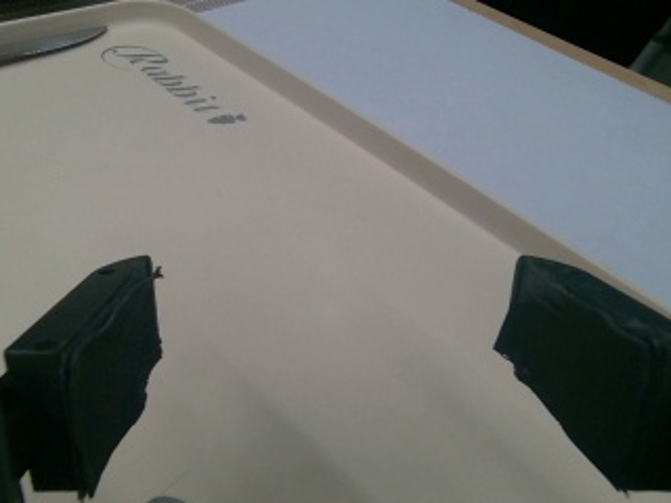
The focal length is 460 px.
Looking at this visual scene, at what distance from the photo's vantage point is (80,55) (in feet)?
0.801

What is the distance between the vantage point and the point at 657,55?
1.422 metres

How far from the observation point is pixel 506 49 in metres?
0.379

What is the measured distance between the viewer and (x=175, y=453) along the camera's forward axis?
0.123 m

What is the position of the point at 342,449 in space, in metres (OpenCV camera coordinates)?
(0.002, 0.059, 0.136)

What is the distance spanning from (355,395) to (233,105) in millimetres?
168

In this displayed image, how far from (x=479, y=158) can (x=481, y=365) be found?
0.445 feet

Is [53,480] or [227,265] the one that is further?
[227,265]

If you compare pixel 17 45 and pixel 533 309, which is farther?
pixel 17 45

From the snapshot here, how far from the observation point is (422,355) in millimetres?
165

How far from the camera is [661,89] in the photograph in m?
0.420

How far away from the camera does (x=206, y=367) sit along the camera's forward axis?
14.2cm

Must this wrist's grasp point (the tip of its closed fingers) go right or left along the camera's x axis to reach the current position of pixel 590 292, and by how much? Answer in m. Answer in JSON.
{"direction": "right", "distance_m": 0.045}

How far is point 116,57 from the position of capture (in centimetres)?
25.1

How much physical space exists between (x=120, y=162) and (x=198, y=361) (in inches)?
4.13

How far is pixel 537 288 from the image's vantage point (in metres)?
0.089

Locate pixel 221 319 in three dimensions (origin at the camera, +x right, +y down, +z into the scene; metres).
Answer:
(-0.040, 0.024, 0.155)

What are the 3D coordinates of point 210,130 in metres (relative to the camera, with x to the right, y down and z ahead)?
(-0.063, -0.061, 0.223)

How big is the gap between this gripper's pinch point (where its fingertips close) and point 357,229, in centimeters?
8.9

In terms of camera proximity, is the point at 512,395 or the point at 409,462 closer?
the point at 409,462

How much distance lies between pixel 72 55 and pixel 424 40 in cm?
25.1

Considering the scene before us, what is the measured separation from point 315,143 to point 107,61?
130mm

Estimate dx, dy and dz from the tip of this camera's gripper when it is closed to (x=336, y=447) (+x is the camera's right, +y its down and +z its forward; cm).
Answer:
(0.3, 5.2, 2.4)

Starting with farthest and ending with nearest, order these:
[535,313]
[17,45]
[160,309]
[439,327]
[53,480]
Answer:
1. [17,45]
2. [439,327]
3. [160,309]
4. [535,313]
5. [53,480]

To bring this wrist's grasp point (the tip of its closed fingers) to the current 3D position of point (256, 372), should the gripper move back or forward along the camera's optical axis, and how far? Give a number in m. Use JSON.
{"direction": "forward", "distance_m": 0.033}

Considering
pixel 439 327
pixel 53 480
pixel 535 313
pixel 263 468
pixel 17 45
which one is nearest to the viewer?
pixel 53 480

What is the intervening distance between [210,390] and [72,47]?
22.5 centimetres
